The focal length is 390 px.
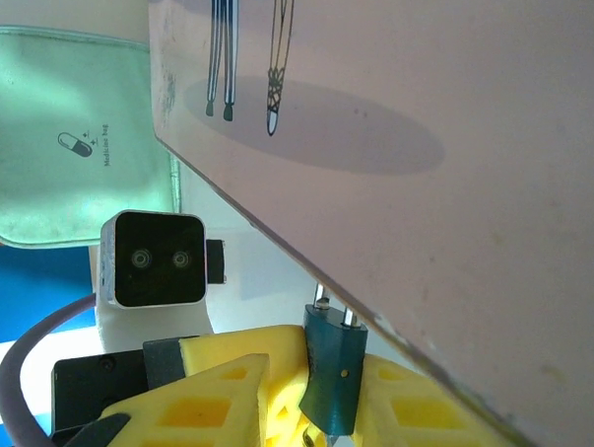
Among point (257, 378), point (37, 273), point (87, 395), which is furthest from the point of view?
point (37, 273)

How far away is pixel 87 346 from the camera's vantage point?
24.79 inches

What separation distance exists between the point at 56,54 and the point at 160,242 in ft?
1.377

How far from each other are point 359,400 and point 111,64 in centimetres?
53.5

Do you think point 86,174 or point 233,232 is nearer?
point 233,232

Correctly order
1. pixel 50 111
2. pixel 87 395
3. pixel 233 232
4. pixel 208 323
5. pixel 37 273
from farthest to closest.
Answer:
1. pixel 37 273
2. pixel 50 111
3. pixel 233 232
4. pixel 208 323
5. pixel 87 395

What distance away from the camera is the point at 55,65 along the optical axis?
1.505 feet

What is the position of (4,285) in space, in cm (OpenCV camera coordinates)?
(-43.6, 9.3, 57.6)

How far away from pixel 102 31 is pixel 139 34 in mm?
44

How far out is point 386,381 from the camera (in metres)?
0.073

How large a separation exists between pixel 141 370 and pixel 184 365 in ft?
0.162

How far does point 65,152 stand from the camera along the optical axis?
1.572 ft

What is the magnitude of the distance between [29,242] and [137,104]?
221 mm

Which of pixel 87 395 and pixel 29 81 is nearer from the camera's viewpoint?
pixel 87 395

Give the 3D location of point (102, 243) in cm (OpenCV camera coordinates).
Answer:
(-8.5, 0.9, 16.9)

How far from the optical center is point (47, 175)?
47.8 centimetres

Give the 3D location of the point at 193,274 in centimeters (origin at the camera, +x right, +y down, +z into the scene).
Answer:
(-4.7, 2.3, 17.6)

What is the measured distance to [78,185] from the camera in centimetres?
49.2

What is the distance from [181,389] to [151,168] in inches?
19.65

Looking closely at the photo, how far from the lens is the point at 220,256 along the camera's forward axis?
0.194 meters

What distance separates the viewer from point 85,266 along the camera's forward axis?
622mm

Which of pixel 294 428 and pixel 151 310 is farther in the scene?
pixel 151 310

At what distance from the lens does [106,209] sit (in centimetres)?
51.1
